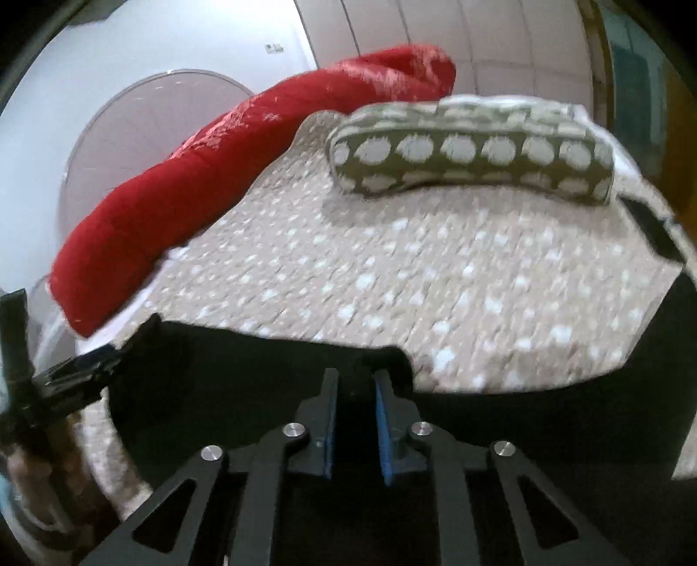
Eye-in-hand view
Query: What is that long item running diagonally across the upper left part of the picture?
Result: It is a long red cushion or bolster with a pale pattern on parts of it.
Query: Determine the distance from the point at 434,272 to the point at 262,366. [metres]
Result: About 0.161m, straight-line.
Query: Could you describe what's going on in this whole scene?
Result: A robot gripper is holding up part of a black piece of fabric over a bed with a beige and white patterned cover. Cushions lie toward the far side of the bed, in front of a pale paneled headboard. Another dark gripper device is partly visible at the left edge.
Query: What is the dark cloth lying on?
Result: The dark cloth is lying on the bed's beige and white patterned cover.
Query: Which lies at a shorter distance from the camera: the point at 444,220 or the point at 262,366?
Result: That would be the point at 262,366.
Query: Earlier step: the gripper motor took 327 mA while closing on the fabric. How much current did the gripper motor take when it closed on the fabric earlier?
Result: It took 327 mA.
